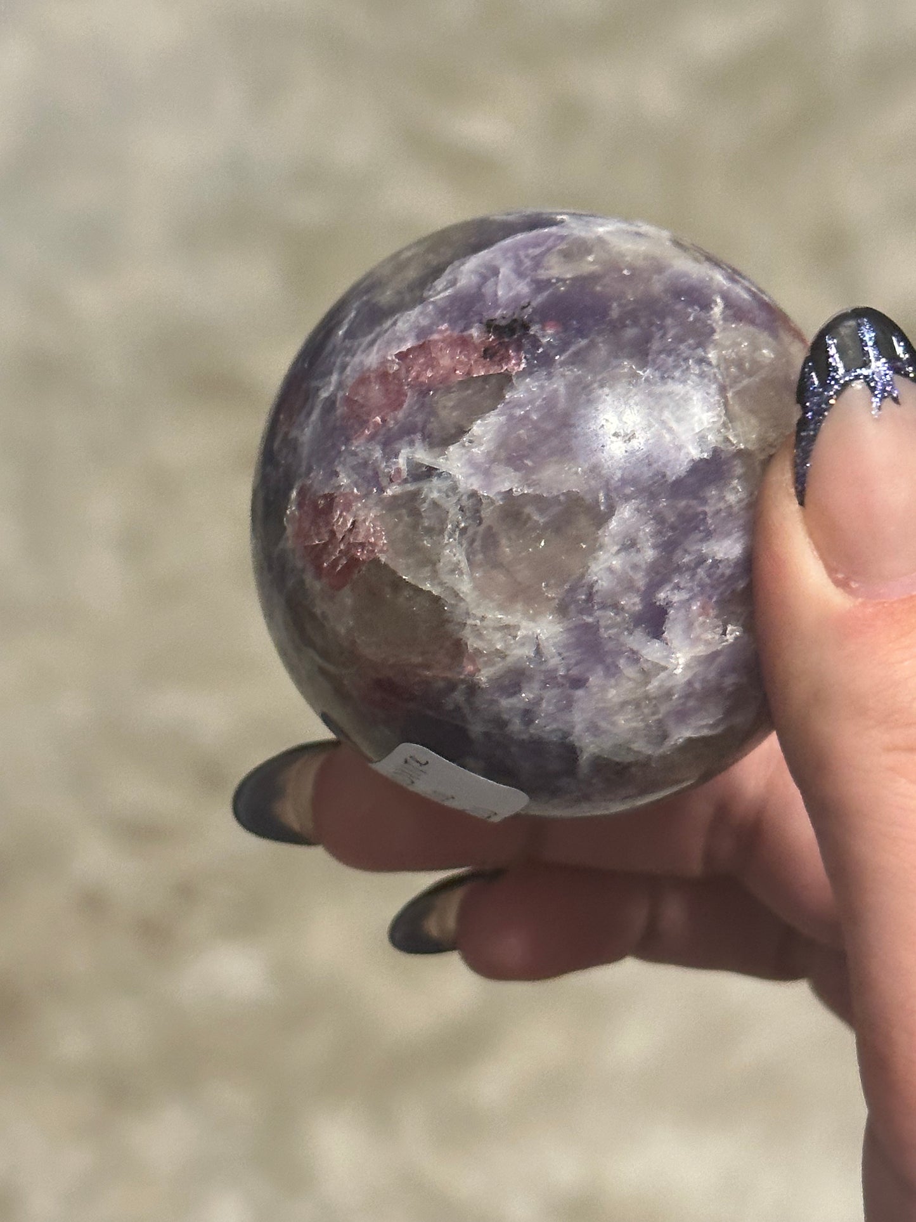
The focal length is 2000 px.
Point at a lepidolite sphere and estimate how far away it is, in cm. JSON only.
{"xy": [532, 506], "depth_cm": 18.6}
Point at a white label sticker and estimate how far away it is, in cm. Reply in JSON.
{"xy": [449, 784], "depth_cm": 20.3}
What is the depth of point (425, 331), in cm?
19.3
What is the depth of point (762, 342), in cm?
19.5
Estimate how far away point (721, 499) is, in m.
0.189
